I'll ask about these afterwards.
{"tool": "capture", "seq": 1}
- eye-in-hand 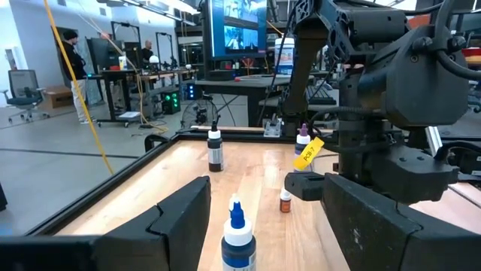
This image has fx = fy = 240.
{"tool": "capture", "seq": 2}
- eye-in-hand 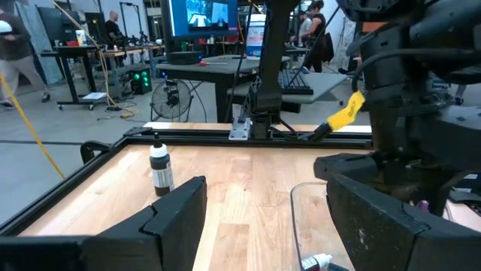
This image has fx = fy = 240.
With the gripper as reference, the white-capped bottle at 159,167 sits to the left.
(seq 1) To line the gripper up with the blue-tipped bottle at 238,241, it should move 0.01m to the left and 0.11m down.
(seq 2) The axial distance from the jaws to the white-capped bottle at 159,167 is 0.28m.
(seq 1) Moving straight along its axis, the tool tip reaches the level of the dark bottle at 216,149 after 0.41m.
